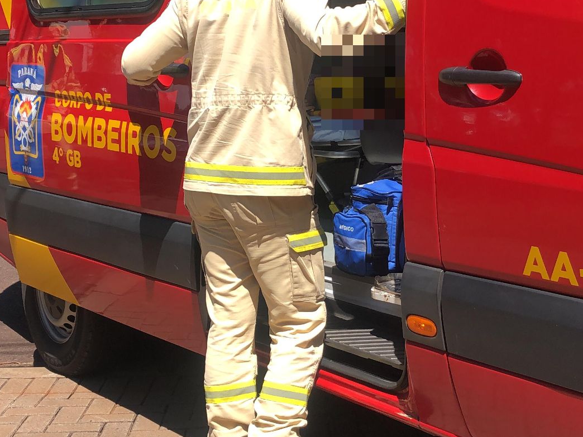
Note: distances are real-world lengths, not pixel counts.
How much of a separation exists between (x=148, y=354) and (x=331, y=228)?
117 cm

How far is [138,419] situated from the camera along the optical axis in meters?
3.98

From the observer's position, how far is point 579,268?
221cm

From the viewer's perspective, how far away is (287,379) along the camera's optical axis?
2.94m

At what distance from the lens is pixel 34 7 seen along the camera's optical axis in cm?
404

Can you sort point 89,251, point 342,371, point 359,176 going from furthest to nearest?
point 359,176 → point 89,251 → point 342,371

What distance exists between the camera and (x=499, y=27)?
2.29 m

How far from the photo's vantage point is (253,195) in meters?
2.81

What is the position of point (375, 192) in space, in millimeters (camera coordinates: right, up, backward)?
(313, 98, -3590)

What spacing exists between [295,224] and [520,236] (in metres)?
0.81

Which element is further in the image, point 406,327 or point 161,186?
point 161,186

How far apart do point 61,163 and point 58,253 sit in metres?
0.38

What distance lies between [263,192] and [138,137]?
0.82 m

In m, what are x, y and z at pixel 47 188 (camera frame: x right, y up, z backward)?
(-1.00, 0.12, -4.03)

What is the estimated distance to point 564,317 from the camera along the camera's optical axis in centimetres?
226

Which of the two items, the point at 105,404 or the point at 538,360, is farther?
the point at 105,404

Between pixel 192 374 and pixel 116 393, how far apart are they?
362mm

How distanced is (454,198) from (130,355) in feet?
8.59

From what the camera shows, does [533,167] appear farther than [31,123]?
No

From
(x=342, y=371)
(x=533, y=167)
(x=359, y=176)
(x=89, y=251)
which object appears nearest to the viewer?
(x=533, y=167)

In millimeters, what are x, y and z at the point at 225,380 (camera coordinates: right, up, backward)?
(-203, -501, -3023)

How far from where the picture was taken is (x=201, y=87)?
2904 mm

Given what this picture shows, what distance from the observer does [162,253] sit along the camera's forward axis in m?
3.44
